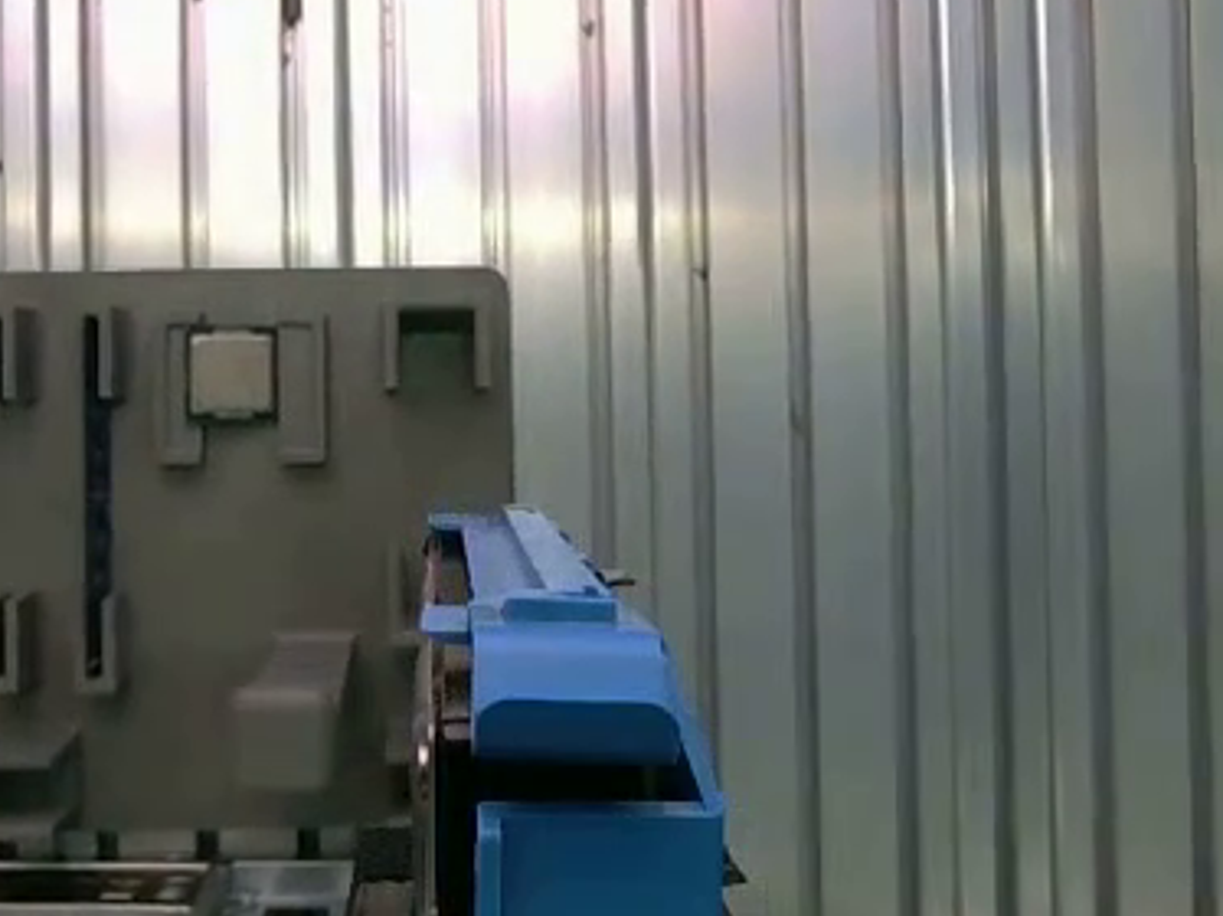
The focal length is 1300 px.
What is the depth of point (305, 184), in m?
0.516
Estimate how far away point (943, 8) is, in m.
0.522
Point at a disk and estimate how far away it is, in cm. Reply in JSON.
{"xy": [554, 901], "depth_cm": 10.7}
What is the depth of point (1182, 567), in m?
0.518
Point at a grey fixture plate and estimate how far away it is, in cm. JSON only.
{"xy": [243, 541], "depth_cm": 50.5}
